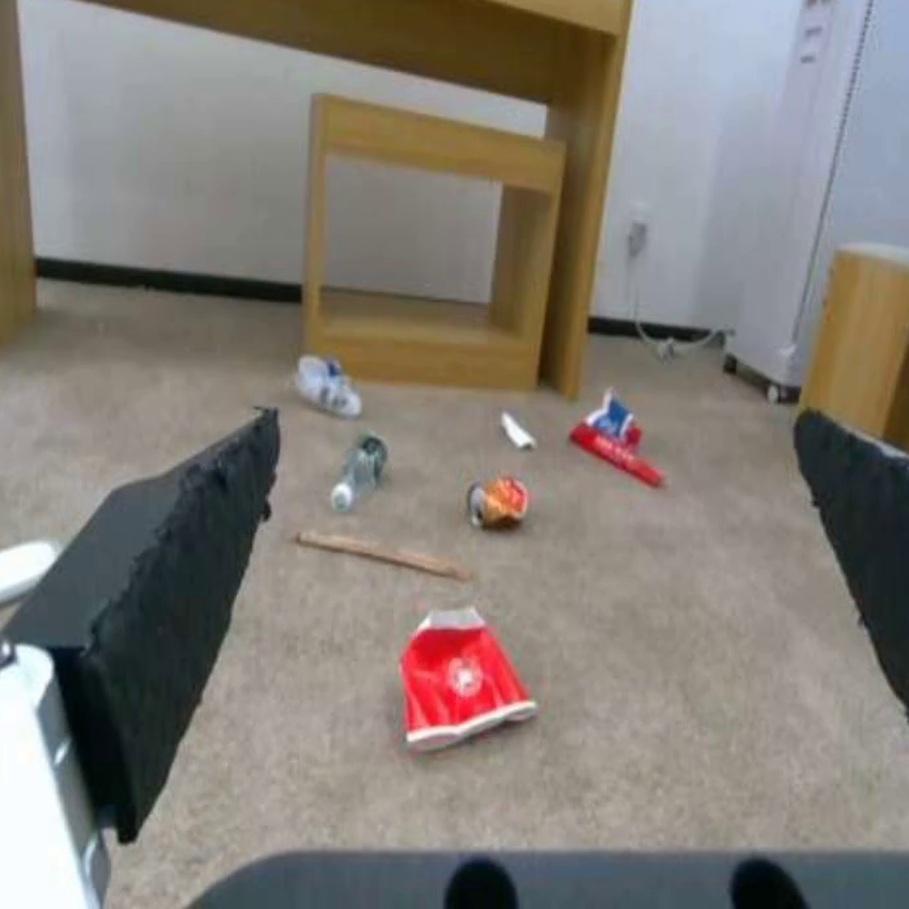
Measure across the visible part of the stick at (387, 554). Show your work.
True span ≈ 25.6 cm
Edges: (297, 534), (470, 573)
Apparent span = sqrt((470 - 297)^2 + (573 - 534)^2) = 177 px
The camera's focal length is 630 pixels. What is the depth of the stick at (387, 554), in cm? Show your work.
Distance from the camera = focal length * true span / apparent span = 630 * 25.6 / 177 = 91.1 cm
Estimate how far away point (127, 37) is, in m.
1.692
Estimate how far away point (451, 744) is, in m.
0.652
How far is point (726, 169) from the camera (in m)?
2.326
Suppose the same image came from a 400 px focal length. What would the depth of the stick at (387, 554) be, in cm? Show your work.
Distance from the camera = focal length * true span / apparent span = 400 * 25.6 / 177 = 57.9 cm
